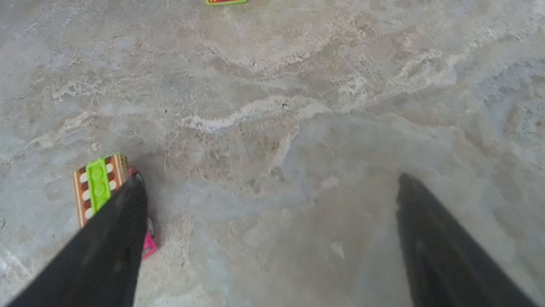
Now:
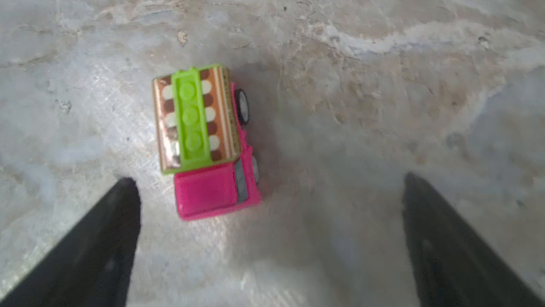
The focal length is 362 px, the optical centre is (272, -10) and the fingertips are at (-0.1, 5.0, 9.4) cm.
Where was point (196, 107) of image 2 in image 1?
[103, 182]
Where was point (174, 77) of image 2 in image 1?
[88, 166]
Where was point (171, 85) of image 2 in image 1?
[86, 172]
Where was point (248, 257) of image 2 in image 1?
[150, 298]
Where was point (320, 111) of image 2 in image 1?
[193, 175]
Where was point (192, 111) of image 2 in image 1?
[101, 186]
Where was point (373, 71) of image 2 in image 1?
[224, 139]
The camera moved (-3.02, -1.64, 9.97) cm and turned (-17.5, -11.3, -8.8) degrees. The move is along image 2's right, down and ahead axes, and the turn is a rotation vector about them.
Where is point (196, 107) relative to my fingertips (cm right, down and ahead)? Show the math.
Same point in image 1: (103, 182)
Lens distortion: small, but non-square pixels can throw off triangulation
Estimated depth ≈ 11.9 cm
Right of the camera ≈ -2.5 cm
Down from the camera ≈ 3.6 cm
From the fingertips = (right, down, depth) − fingertips = (-2.5, 3.6, 11.9) − (-0.1, 5.0, 9.4) = (-2.4, -1.4, 2.5) cm
Between the fingers? no
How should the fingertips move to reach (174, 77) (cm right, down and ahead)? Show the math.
Same point in image 1: (88, 166)
Lens distortion: small, but non-square pixels can throw off triangulation
Estimated depth ≈ 12.2 cm
Right of the camera ≈ -3.3 cm
Down from the camera ≈ 2.7 cm
From the fingertips = (right, down, depth) − fingertips = (-3.3, 2.7, 12.2) − (-0.1, 5.0, 9.4) = (-3.2, -2.3, 2.8) cm
Between the fingers? no
